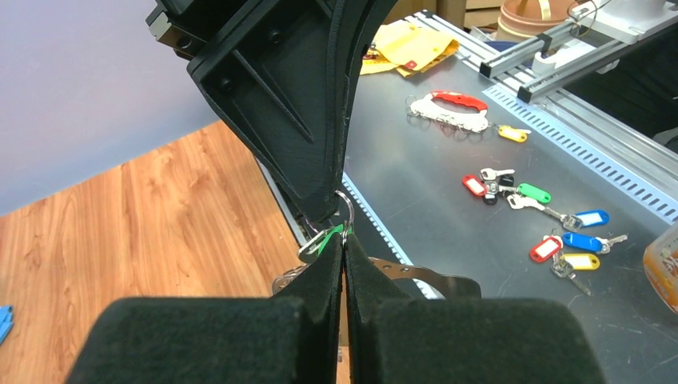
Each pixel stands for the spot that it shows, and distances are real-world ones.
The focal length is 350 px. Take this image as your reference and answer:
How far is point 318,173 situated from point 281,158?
0.018 meters

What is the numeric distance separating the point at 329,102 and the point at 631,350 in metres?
0.475

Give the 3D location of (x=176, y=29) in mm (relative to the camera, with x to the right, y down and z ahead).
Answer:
(-63, -62, 128)

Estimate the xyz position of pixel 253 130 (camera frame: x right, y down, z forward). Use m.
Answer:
(-0.041, -0.029, 0.154)

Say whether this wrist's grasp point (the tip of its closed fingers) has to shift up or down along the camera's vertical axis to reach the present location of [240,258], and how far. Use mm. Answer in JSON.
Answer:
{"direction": "down", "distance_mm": 82}

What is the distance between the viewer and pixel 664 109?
757 millimetres

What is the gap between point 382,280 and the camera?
0.093 meters

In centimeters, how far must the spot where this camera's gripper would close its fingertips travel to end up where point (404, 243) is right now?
38.8

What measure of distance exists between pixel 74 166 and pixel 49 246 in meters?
0.203

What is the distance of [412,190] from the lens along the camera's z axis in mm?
582

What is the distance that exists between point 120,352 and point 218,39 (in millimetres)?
134

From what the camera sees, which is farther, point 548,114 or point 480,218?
point 548,114

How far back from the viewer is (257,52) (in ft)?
0.475

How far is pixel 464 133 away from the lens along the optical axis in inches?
25.32

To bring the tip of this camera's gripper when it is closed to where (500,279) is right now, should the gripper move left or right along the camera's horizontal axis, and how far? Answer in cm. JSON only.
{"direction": "right", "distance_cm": 21.2}

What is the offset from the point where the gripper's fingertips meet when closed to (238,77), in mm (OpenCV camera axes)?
(-46, -70, 0)

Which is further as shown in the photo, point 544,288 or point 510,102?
point 510,102

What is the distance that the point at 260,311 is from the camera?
3.4 centimetres

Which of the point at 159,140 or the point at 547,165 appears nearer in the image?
the point at 547,165

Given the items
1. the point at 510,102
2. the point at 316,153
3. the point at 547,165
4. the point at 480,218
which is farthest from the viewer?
the point at 510,102

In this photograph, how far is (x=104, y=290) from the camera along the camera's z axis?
552mm

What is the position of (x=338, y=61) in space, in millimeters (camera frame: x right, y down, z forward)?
(-3, -53, 137)

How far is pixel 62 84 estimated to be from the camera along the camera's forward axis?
0.639m

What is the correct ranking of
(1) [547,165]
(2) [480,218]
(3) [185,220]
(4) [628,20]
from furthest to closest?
1. (4) [628,20]
2. (3) [185,220]
3. (1) [547,165]
4. (2) [480,218]

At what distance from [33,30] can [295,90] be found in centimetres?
69.5

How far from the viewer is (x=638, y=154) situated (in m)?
0.558

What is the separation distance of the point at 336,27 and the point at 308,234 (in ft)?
1.488
